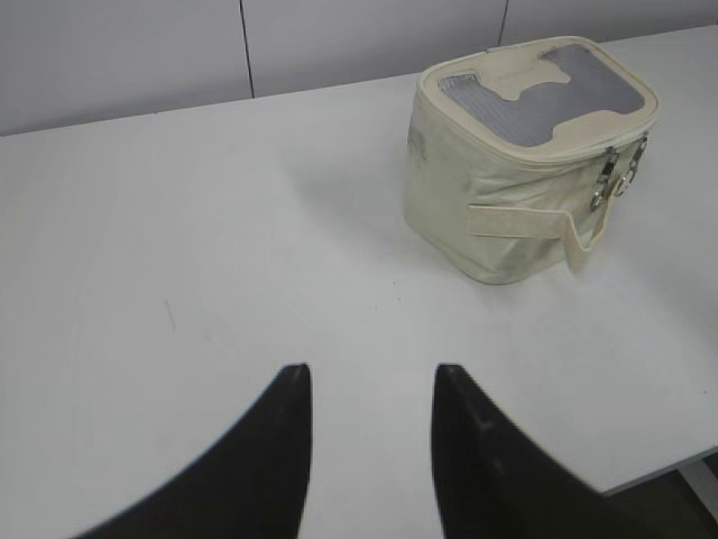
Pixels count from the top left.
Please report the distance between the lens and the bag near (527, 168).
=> 38.1 centimeters
